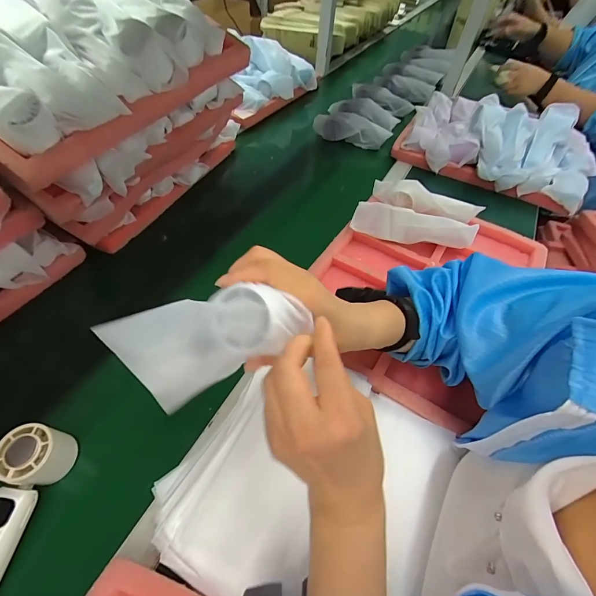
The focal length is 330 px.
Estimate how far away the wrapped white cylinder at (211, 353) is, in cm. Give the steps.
Opposite edges: (137, 379), (289, 294)
True size ≈ 14.2 cm
Apparent size = √((289 − 137)² + (379 − 294)²) = 174 px
Depth = focal length × true size ÷ apparent size = 330 × 14.2 ÷ 174 = 26.9 cm
